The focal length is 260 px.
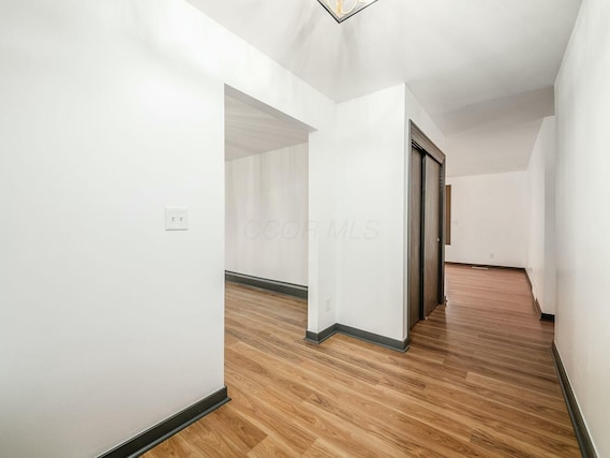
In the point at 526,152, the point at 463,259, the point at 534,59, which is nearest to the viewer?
the point at 534,59

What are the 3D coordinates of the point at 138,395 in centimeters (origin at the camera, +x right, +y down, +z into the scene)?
(-84, 84, 134)

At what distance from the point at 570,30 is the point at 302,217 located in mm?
3320

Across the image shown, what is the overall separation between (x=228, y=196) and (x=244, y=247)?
1093 millimetres

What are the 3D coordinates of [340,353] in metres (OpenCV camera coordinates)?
(0.32, 1.12, 2.34)

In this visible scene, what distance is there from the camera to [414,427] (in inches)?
58.2

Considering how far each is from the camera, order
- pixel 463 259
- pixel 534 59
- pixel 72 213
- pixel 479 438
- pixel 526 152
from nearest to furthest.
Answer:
pixel 72 213, pixel 479 438, pixel 534 59, pixel 526 152, pixel 463 259

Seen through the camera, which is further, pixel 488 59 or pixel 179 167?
pixel 488 59

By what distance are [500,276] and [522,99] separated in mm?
4249

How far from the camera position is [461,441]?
1.37 meters

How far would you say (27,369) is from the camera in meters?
1.04

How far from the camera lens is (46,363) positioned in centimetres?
108

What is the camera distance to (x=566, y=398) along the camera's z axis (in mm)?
1658

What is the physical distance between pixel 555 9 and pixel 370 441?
105 inches

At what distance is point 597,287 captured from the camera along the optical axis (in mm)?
1204

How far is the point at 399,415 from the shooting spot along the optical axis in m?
1.57

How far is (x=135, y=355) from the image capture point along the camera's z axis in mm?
1320

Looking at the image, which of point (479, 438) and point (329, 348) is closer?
point (479, 438)

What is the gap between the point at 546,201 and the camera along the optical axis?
3.09 m

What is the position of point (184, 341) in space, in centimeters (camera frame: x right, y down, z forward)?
(-69, 65, 152)

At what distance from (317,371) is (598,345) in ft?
5.40

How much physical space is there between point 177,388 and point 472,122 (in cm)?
406

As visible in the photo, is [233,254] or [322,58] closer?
[322,58]
